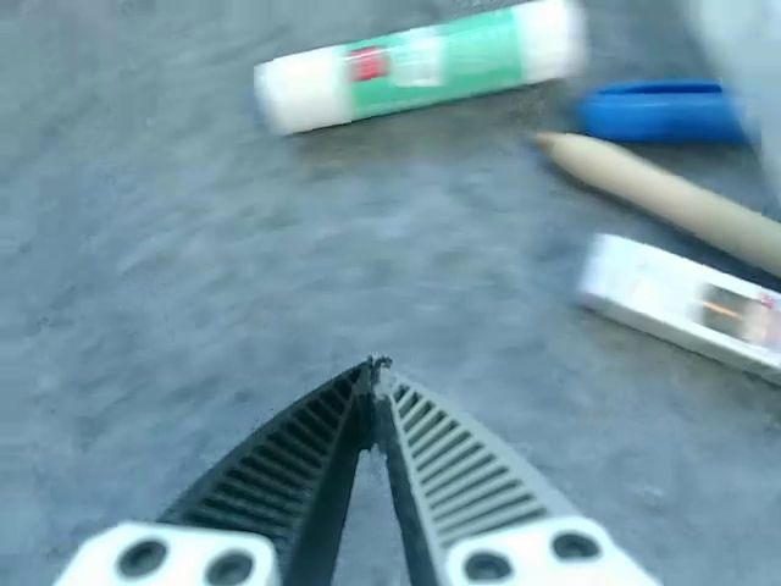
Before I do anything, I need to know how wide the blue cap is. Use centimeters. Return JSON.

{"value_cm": 1.6}

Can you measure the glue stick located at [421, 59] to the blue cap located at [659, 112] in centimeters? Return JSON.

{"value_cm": 6.6}

